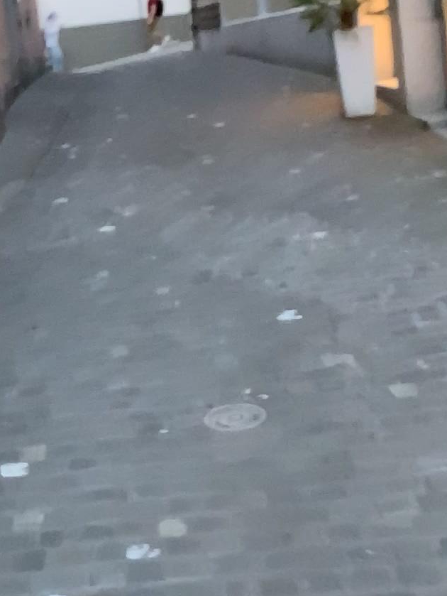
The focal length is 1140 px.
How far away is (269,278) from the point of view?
4859mm

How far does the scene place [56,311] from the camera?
469 centimetres

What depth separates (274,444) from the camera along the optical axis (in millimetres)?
3320

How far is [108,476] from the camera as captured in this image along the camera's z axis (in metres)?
3.20

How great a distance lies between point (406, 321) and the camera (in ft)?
13.8

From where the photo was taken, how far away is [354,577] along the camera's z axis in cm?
263

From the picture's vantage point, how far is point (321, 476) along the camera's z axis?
10.2 feet
